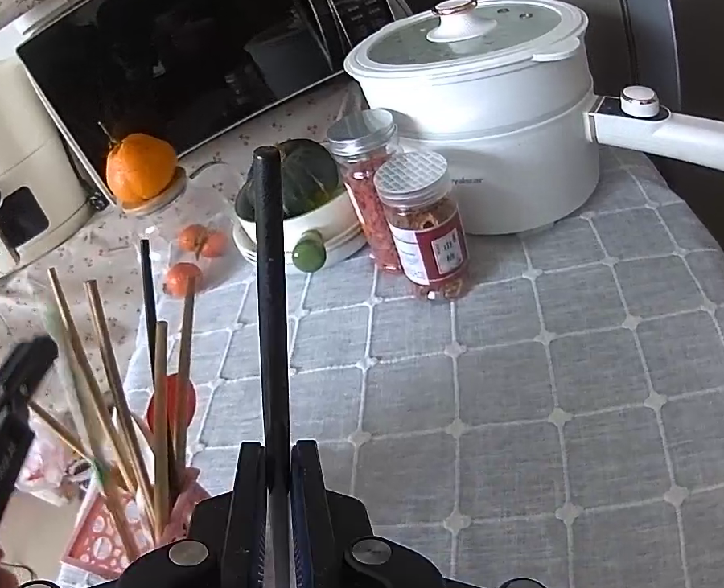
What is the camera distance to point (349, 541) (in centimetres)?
7.9

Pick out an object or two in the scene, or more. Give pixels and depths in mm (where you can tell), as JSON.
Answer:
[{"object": "chopsticks", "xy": [121, 408]}, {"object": "white pot", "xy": [479, 118], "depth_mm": 368}, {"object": "grey checked tablecloth", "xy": [560, 408], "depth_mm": 318}, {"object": "black chopstick", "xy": [272, 327]}]

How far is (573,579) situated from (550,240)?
0.971 feet

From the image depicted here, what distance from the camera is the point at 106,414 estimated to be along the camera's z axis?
241mm

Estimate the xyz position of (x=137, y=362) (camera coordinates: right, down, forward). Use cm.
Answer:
(-24.6, 7.4, 50.2)

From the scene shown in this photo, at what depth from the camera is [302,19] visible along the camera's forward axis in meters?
0.56

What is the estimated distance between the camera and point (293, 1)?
1.778 feet

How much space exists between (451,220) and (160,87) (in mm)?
398

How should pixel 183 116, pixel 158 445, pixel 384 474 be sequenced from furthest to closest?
1. pixel 183 116
2. pixel 384 474
3. pixel 158 445

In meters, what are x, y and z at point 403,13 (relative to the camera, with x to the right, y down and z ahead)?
(0.073, -0.401, 0.630)

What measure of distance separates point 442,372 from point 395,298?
99 mm

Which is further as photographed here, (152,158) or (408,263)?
(152,158)

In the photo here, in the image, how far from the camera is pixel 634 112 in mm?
350

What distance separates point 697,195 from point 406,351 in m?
0.49

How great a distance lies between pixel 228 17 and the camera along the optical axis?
523 millimetres

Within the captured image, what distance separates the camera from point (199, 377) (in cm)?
44.9

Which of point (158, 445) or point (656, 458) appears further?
point (656, 458)

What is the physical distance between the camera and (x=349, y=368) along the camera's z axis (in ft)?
1.32
